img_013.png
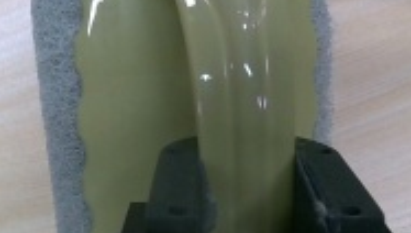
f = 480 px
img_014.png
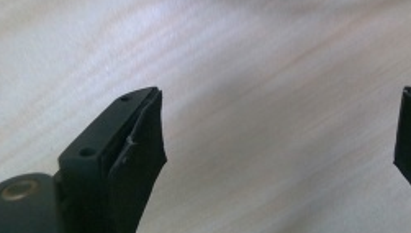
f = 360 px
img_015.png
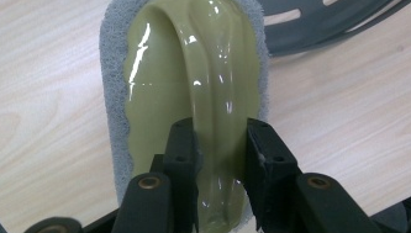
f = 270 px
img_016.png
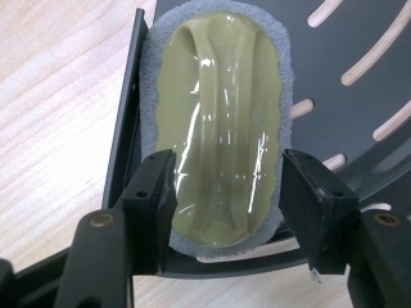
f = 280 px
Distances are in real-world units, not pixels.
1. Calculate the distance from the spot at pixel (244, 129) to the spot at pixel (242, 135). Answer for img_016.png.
0.3cm
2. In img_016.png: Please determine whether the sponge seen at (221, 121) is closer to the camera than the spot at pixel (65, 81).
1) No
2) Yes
2)
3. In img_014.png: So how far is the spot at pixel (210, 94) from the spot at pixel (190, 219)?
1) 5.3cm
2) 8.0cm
1)
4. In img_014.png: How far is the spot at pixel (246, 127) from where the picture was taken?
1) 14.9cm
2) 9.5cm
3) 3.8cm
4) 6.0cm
1)
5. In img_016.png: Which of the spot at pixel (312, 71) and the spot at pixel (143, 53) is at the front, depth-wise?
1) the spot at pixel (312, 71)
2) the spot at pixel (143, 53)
2)
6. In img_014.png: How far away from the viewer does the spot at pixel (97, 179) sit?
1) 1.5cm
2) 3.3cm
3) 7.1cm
3)
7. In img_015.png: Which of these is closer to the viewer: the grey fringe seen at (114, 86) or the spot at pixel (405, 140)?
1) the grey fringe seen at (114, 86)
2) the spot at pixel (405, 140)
1)
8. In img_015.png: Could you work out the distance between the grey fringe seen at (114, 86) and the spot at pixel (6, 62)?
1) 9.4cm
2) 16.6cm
2)
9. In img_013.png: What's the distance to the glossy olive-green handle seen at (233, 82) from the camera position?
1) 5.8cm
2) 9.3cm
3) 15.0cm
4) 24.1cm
2)
